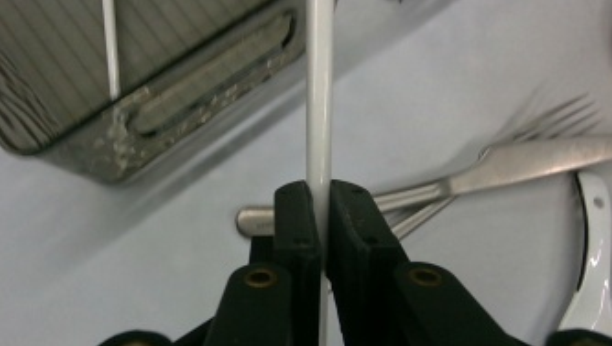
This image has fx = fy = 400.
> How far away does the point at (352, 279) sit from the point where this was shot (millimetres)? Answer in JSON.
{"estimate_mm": 78}
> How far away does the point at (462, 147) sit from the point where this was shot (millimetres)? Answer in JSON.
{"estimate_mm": 230}
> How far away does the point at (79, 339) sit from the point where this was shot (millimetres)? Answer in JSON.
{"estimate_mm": 190}
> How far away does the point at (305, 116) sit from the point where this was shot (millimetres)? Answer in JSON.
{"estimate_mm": 223}
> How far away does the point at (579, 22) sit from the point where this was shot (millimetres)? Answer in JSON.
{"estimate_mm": 251}
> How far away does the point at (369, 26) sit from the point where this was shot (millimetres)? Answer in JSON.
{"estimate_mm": 236}
